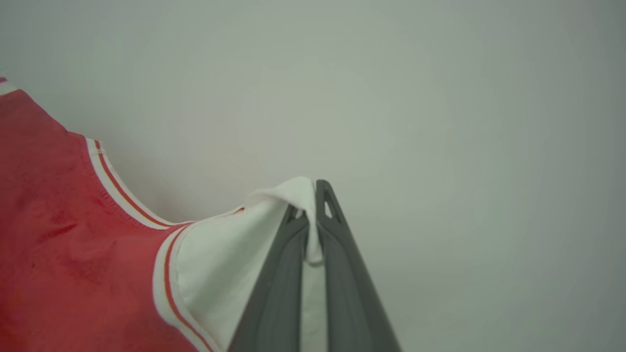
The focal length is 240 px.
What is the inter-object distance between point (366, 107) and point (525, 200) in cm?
20.4

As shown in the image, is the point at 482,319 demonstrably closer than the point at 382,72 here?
No

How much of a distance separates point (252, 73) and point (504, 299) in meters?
0.411

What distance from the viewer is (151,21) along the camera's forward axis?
10.71 inches

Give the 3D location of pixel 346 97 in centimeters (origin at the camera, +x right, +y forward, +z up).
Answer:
(3.8, 26.0, 8.4)

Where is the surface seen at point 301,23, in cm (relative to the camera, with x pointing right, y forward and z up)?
(-1.0, 25.1, 15.9)

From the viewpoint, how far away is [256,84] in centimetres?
27.1

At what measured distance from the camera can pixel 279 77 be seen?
266 mm

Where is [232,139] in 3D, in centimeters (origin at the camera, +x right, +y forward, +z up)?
(-9.7, 29.2, 4.2)

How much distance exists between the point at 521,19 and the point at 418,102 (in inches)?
4.56

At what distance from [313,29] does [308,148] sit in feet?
0.416

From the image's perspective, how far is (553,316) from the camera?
0.282 meters

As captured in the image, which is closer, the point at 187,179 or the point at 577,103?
the point at 577,103

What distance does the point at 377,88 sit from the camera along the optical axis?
0.254 metres

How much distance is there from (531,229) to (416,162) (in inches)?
6.01

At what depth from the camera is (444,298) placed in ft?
0.983

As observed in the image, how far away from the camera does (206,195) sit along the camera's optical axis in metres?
0.316

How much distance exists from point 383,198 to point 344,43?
0.576 feet

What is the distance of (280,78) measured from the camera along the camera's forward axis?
0.872ft

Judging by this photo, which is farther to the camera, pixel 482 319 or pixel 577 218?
pixel 482 319

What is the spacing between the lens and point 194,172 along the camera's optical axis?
1.019ft
